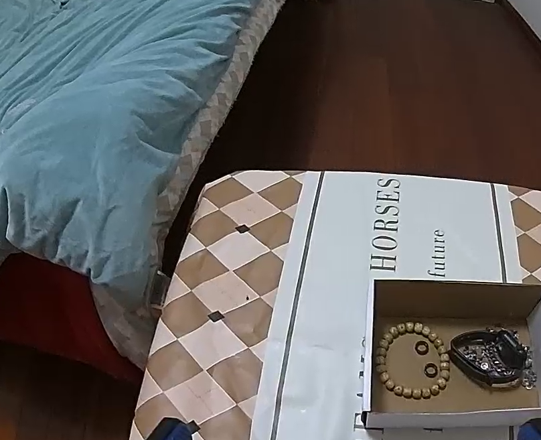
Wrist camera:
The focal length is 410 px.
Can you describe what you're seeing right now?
An open box of jewelry sits on a diamond-patterned surface printed with words, next to a bed with blue bedding on a dark wooden floor.

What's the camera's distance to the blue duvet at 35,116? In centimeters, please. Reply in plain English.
The estimated depth of the blue duvet at 35,116 from the camera is 48.3 centimeters.

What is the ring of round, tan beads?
A beaded bracelet.

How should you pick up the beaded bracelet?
Pinch it gently by the beads.

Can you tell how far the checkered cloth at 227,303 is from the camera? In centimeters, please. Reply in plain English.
The checkered cloth at 227,303 lies at roughly 44.3 centimeters from the camera.

